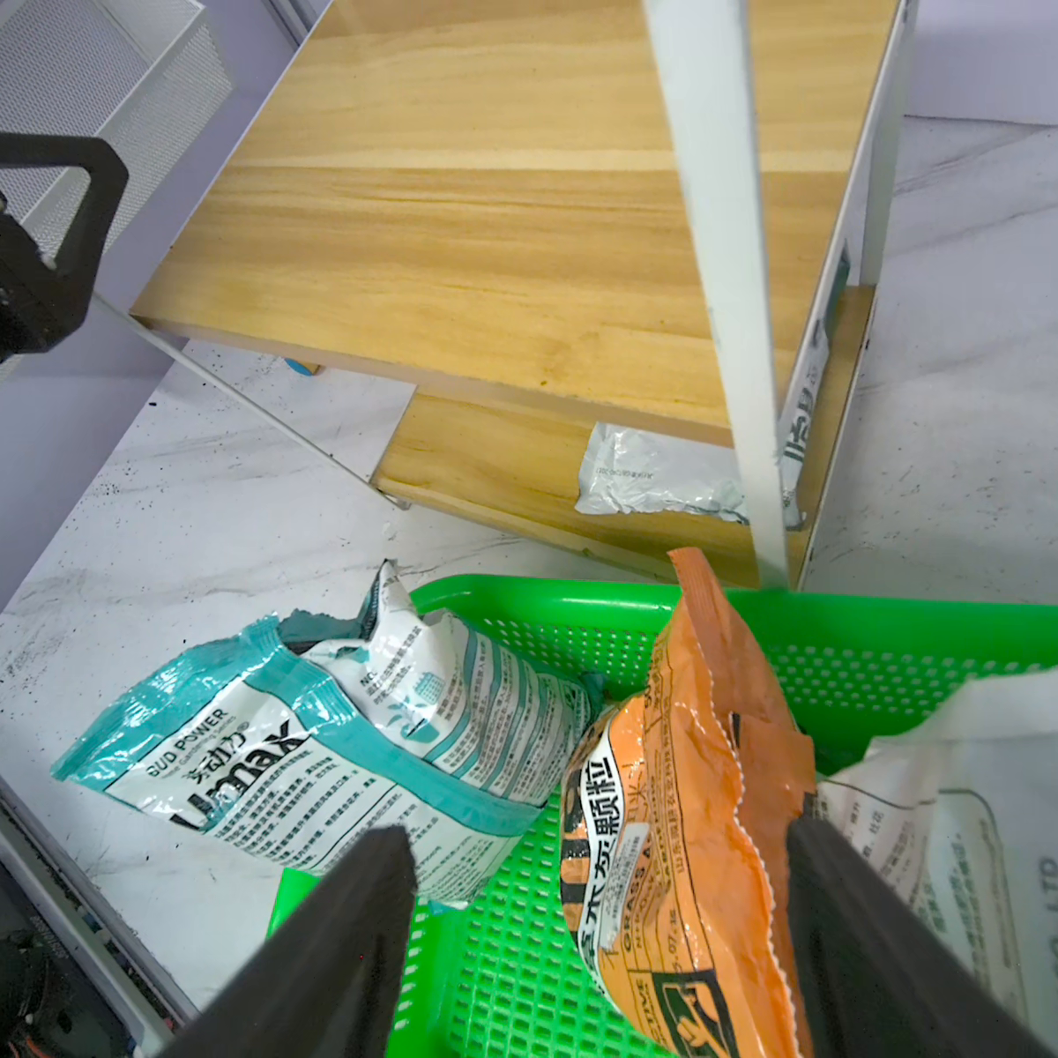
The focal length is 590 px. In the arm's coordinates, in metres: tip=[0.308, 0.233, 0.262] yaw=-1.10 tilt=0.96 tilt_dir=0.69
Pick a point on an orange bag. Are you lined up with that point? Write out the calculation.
Orange bag: at (690, 780)
Where the gripper would land if lowered vertically: (683, 848)
Error right in the picture ≈ 0.003 m
Error up in the picture ≈ 0.017 m
Picture right, in the arm's axes = (cos(yaw), sin(yaw)) = (cos(-1.10), sin(-1.10)) = (0.454, -0.891)
Picture up, in the arm's axes = (-sin(yaw), cos(yaw)) = (0.891, 0.454)
Move = error right × picture right + error up × picture up = 0.003 × (0.454, -0.891) + 0.017 × (0.891, 0.454) = (0.017, 0.005) m
New position = tip + move = (0.308, 0.233) + (0.017, 0.005) = (0.325, 0.238) m
Length of the move = √(0.017² + 0.005²) = 0.018 m
Lined up (within 0.02 m)? 0.018 < 0.02, so yes
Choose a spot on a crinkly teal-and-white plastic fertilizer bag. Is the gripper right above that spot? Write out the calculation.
Crinkly teal-and-white plastic fertilizer bag: at (309, 733)
Where the gripper would land if lowered vertically: (683, 848)
Error right in the picture ≈ -0.121 m
Error up in the picture ≈ 0.030 m
Picture right, in the arm's axes = (cos(yaw), sin(yaw)) = (cos(-1.10), sin(-1.10)) = (0.454, -0.891)
Picture up, in the arm's axes = (-sin(yaw), cos(yaw)) = (0.891, 0.454)
Move = error right × picture right + error up × picture up = -0.121 × (0.454, -0.891) + 0.030 × (0.891, 0.454) = (-0.028, 0.121) m
New position = tip + move = (0.308, 0.233) + (-0.028, 0.121) = (0.280, 0.354) m
Length of the move = √((-0.028)² + 0.121²) = 0.124 m
Lined up (within 0.02 m)? 0.124 ≥ 0.02, so no
